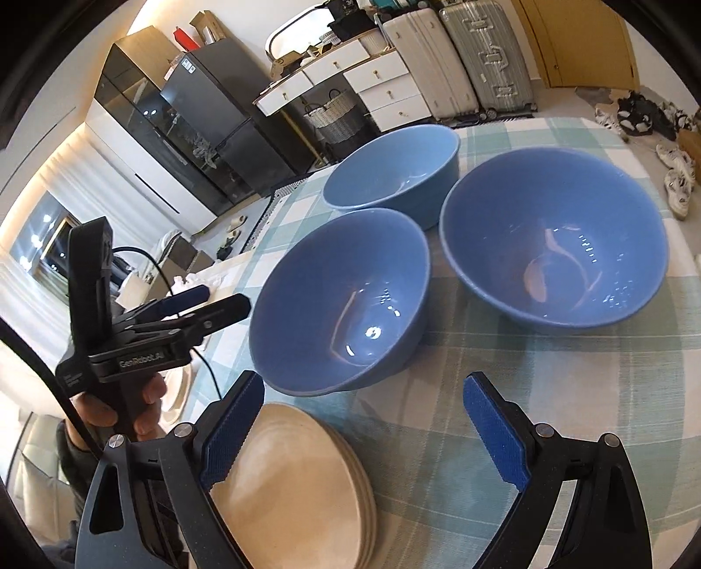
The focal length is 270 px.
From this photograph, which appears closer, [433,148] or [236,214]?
[433,148]

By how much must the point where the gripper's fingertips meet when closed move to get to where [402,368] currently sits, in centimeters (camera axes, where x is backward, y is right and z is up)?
(-11.8, 3.7, -2.6)

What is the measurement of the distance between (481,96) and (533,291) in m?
1.65

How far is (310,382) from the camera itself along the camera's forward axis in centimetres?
22.1

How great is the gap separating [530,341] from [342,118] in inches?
76.08

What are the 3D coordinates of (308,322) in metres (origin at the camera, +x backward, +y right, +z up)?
(-0.285, -0.058, -0.022)

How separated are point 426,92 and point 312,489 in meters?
1.84

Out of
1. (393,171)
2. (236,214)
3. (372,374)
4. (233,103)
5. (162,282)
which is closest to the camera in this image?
(372,374)

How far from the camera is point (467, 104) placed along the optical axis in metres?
1.23

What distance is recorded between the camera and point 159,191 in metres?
2.45

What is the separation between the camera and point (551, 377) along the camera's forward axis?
171 mm

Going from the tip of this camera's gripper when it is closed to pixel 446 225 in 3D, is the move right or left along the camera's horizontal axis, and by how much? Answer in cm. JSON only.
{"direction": "right", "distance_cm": 6.1}

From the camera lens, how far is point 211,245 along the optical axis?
250.1 cm

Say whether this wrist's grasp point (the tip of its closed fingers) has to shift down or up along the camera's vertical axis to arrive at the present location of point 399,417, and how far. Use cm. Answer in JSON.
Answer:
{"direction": "down", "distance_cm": 6.7}

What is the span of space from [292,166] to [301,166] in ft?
0.32

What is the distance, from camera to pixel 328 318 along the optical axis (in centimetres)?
29.5

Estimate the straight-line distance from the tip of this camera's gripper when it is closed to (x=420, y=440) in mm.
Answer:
120

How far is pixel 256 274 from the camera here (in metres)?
0.50

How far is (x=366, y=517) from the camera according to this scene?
151 millimetres

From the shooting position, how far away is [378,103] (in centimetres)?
139.9

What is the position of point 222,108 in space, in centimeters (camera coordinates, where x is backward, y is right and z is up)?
(-145.9, -108.1, 149.5)

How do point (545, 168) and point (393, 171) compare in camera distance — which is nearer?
point (545, 168)

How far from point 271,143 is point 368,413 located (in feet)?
7.10

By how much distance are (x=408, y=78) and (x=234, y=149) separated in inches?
60.12

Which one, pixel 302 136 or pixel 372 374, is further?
pixel 302 136

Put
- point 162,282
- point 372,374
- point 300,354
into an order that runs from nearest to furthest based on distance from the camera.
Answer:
point 372,374
point 300,354
point 162,282

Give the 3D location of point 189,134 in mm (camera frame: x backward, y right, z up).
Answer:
(-1794, -1650, 1610)
